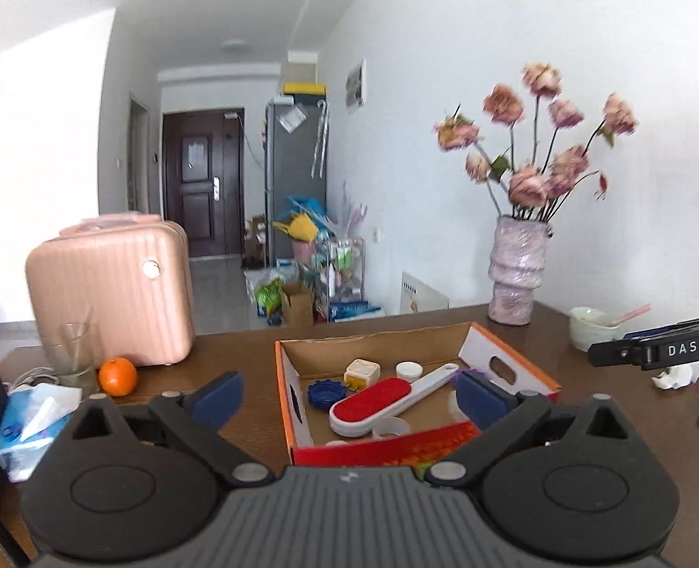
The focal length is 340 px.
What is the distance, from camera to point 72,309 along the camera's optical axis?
39.4 centimetres

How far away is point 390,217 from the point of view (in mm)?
1795

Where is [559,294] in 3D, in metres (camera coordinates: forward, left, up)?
(0.770, -0.553, -0.026)

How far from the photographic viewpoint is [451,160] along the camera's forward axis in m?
1.210

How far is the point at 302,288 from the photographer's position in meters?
2.434

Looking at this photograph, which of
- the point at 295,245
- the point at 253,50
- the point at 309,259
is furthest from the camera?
the point at 253,50

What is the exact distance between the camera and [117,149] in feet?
7.492

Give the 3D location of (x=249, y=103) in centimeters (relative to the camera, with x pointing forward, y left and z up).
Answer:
(393.1, 132.8, 241.1)

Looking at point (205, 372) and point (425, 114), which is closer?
point (205, 372)

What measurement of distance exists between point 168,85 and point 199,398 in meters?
4.869

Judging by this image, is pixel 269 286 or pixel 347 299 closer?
pixel 347 299

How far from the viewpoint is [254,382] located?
47.5 centimetres

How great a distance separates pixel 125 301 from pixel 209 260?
417.6 centimetres

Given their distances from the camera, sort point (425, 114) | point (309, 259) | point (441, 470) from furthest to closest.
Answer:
point (309, 259) → point (425, 114) → point (441, 470)

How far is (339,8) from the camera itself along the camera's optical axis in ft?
6.779

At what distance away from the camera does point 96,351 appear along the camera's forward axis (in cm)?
41.4

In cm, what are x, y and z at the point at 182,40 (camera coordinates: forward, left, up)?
(246.1, 169.6, 248.7)

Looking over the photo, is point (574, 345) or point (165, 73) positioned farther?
point (165, 73)

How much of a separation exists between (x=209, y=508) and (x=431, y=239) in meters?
1.437

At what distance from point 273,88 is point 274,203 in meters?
2.230

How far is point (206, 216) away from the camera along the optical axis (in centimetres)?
419.4

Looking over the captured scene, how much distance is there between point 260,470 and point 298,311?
2285mm

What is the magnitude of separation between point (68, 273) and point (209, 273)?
353.4cm
